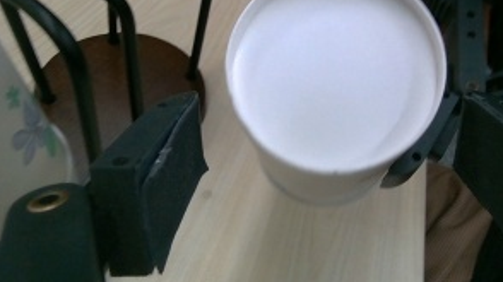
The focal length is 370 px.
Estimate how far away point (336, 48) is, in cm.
9.1
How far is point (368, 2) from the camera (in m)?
0.092
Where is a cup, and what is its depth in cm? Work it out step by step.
Location: (336, 52)
Endpoints: (249, 3), (408, 146)
Size in pixels = √((408 - 249)² + (146 - 3)²) = 214 px
True size ≈ 5.1 cm
Distance from the camera = focal length × true size / size in pixels = 370 × 5.1 / 214 = 8.8 cm
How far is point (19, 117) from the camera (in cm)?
12.1
